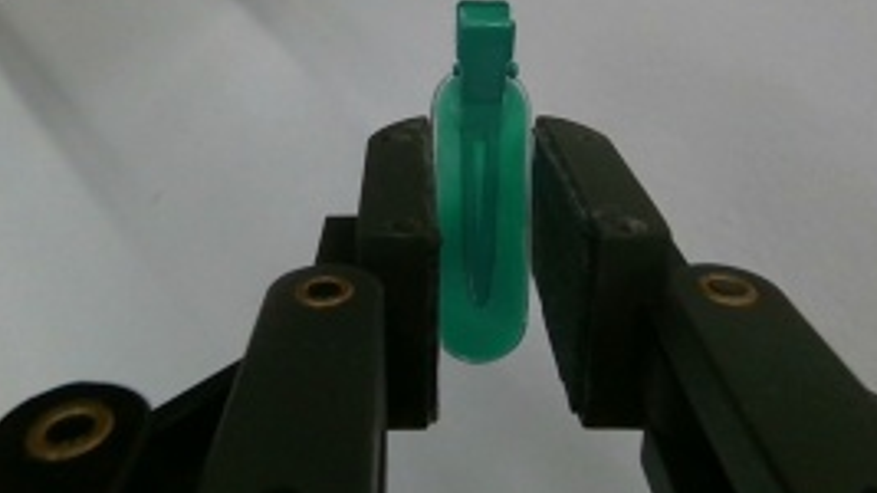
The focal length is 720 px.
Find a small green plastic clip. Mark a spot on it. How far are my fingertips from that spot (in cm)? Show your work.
Where the fingertips would meet: at (481, 195), depth ≈ 11.2 cm
Small green plastic clip: at (484, 198), depth ≈ 9.5 cm
Forward = object depth − fingertip depth = 9.5 − 11.2 = -1.7 cm
Right of the fingertips ≈ -0.1 cm
Down from the fingertips ≈ -0.1 cm
Distance = √(forward² + right² + down²) = √((-1.7)² + (-0.1)² + (-0.1)²) = 1.7 cm
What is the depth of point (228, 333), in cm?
18.8
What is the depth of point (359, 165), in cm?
19.4
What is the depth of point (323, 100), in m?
0.20
